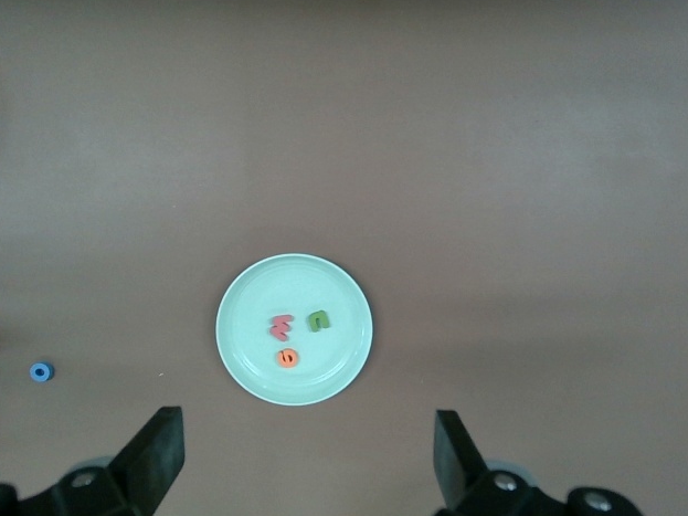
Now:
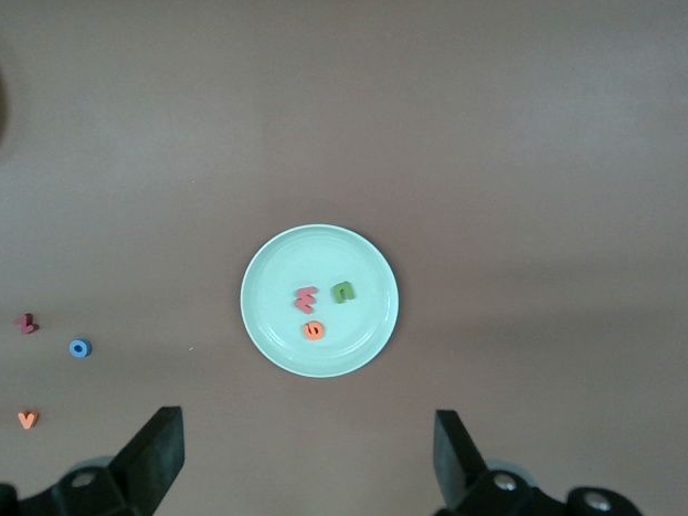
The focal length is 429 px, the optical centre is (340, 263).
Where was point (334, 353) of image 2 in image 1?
[307, 381]
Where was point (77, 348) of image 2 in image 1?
[39, 372]
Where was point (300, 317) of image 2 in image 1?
[275, 345]
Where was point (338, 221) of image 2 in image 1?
[316, 251]
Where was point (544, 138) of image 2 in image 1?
[511, 182]
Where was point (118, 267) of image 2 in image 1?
[90, 289]
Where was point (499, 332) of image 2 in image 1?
[467, 363]
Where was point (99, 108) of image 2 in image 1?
[83, 130]
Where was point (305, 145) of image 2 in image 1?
[287, 176]
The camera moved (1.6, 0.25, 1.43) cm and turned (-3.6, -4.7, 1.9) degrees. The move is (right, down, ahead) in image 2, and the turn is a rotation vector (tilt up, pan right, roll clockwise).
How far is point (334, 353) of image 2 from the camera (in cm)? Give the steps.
In image 1: (307, 381)
Lens distortion: small
Without the rotation = (307, 381) rotated by (3.6, 4.7, -1.9) degrees = (346, 353)
Parallax in x = 346 - 334 = 12 px
Pixels from centre = 346 - 340 = 6 px
Depth = (focal length * move right - pixels from centre * move ahead) / parallax = (429 * 1.6 - 6 * 1.43) / 12 = (686.4 - 8.58) / 12 = 677.82 / 12 = 56.5 cm
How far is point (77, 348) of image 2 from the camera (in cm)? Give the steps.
In image 1: (39, 372)
Lens distortion: small
Without the rotation = (39, 372) rotated by (3.6, 4.7, -1.9) degrees = (95, 348)
Parallax in x = 95 - 77 = 18 px
Pixels from centre = 95 - 340 = -245 px
Depth = (focal length * move right - pixels from centre * move ahead) / parallax = (429 * 1.6 - (-245) * 1.43) / 18 = (686.4 - (-350.35)) / 18 = 1036.75 / 18 = 57.6 cm
